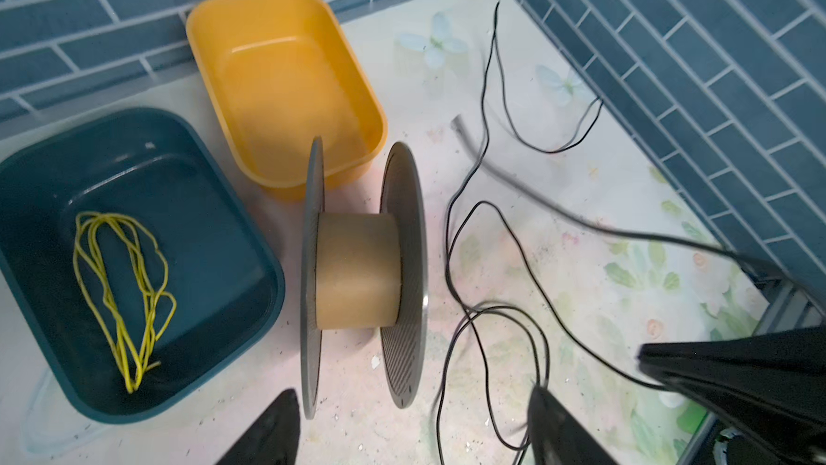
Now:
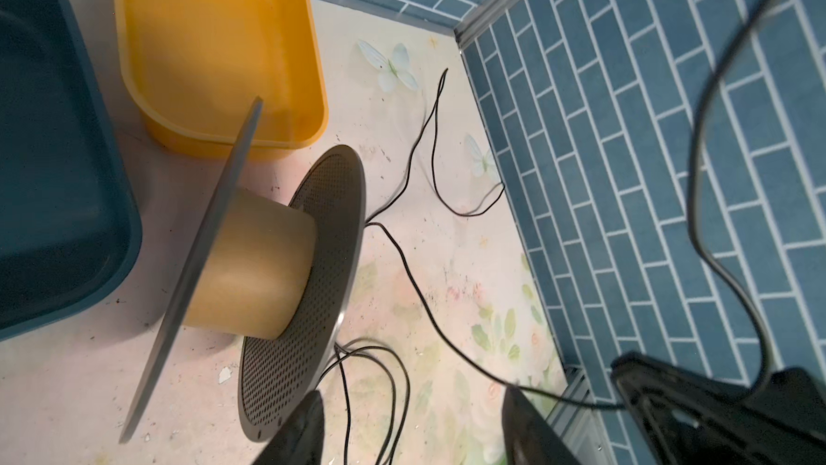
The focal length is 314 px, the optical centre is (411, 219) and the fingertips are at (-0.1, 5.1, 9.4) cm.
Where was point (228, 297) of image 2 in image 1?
[346, 301]
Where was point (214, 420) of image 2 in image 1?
[378, 398]
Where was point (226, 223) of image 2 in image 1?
[322, 243]
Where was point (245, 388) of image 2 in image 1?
[388, 368]
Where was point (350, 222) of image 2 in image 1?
[415, 207]
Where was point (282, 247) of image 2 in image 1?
[372, 248]
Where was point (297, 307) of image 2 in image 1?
[400, 294]
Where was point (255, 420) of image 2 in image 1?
[398, 392]
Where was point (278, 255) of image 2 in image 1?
[371, 256]
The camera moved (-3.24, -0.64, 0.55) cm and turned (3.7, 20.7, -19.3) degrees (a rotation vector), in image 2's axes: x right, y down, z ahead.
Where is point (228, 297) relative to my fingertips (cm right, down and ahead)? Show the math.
Same point in image 1: (346, 301)
Lens distortion: small
Without the rotation = (346, 301) rotated by (-3.7, -20.7, 19.3) degrees = (177, 287)
Parallax in x = 177 - 228 = -51 px
Pixels from centre = 177 - 411 = -234 px
Depth = (focal length * move right - pixels from centre * move ahead) / parallax = (314 * (-3.24) - (-234) * 0.55) / (-51) = (-1017.36 - (-128.7)) / (-51) = -888.66 / (-51) = 17.4 cm
Right of the camera ~ -10.1 cm
Down from the camera ~ 4.0 cm
From the fingertips = (right, down, depth) - fingertips = (-10.1, 4.0, 17.4) - (-0.1, 5.1, 9.4) = (-10.0, -1.1, 8.0) cm
If I closed now, would that point be between the fingertips? no
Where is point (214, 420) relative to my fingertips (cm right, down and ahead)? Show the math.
Same point in image 1: (378, 398)
Lens distortion: small, but non-square pixels can throw off triangulation
Depth ~ 26.9 cm
Right of the camera ~ -16.8 cm
Down from the camera ~ 16.0 cm
From the fingertips = (right, down, depth) - fingertips = (-16.8, 16.0, 26.9) - (-0.1, 5.1, 9.4) = (-16.7, 10.9, 17.5) cm
If I closed now, would that point be between the fingertips? no
